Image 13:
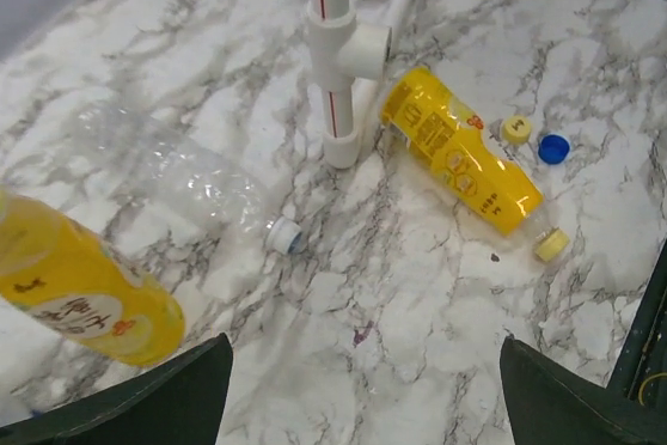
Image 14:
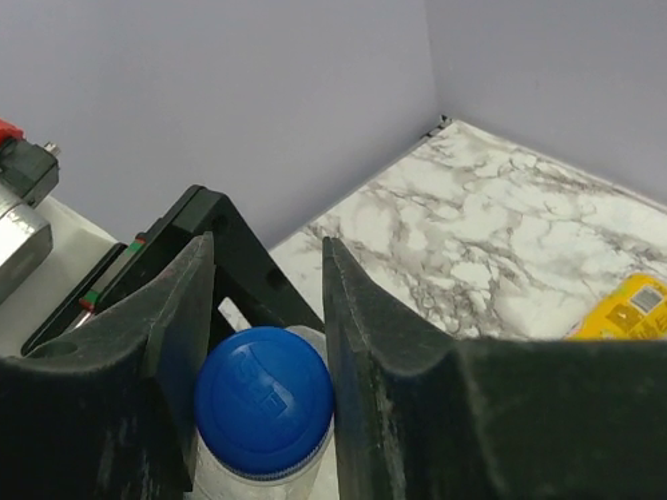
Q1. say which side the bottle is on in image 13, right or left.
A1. left

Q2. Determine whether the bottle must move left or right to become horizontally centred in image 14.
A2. left

